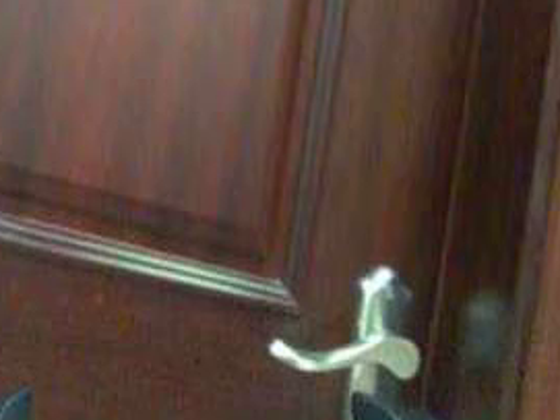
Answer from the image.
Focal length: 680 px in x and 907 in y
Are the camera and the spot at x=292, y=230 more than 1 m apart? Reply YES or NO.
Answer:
NO.
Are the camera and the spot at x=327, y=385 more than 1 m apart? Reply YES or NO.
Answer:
NO.
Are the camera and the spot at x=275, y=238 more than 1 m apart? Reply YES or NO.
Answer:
NO.
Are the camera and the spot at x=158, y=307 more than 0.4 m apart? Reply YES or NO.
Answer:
YES.
